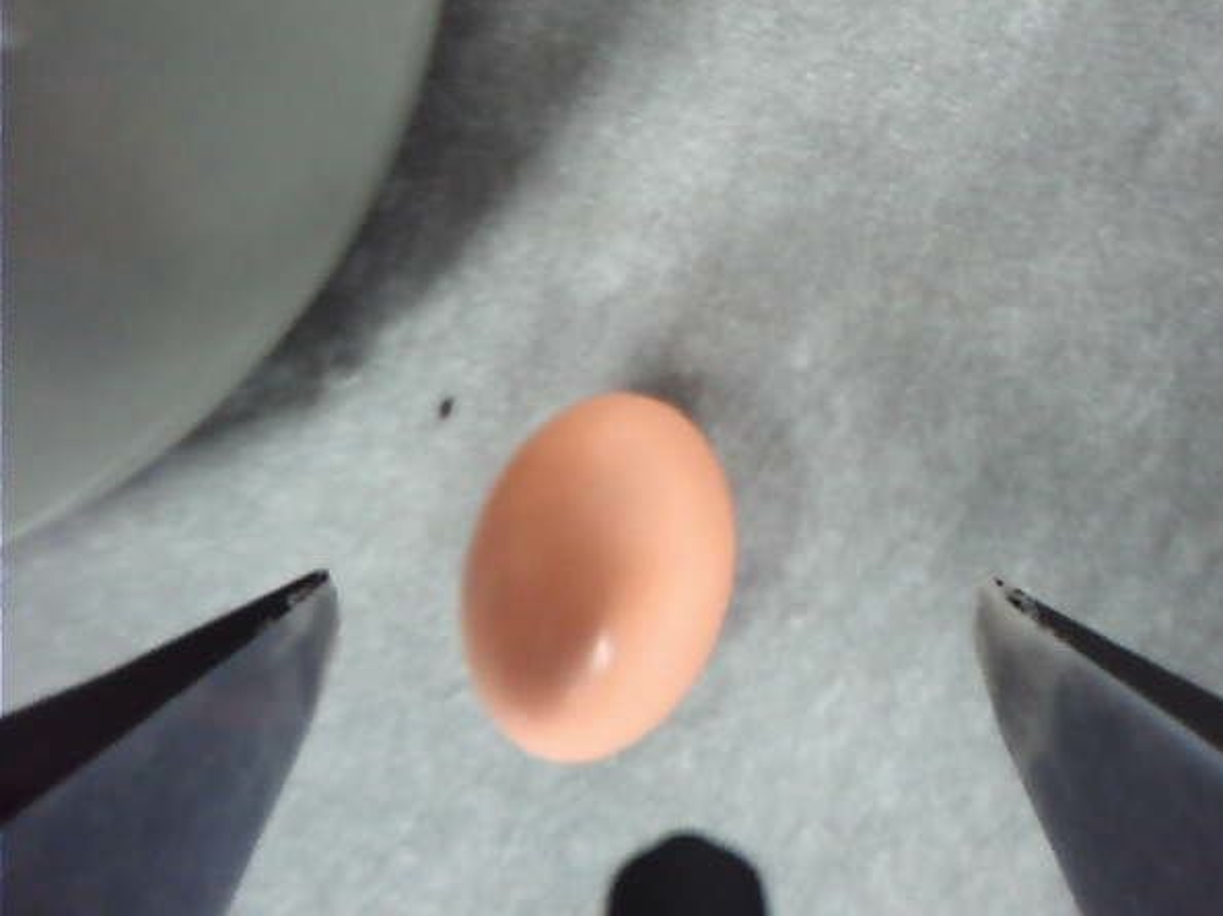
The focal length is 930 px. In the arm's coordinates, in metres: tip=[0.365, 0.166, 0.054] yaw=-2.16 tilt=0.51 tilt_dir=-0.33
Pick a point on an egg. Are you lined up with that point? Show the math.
Egg: at (600, 577)
Going straight down, the gripper lands at: (679, 595)
Gap right in the picture ≈ -0.011 m
Gap up in the picture ≈ 0.002 m
Picture right, in the arm's axes = (cos(yaw), sin(yaw)) = (cos(-2.16), sin(-2.16)) = (-0.556, -0.831)
Picture up, in the arm's axes = (-sin(yaw), cos(yaw)) = (0.831, -0.556)
Move = gap right × picture right + gap up × picture up = -0.011 × (-0.556, -0.831) + 0.002 × (0.831, -0.556) = (0.008, 0.008) m
Goal = tip + move = (0.365, 0.166) + (0.008, 0.008) = (0.373, 0.174) m
Length of the move = √(0.008² + 0.008²) = 0.011 m
Lined up (within 0.02 m)? 0.011 < 0.02, so yes
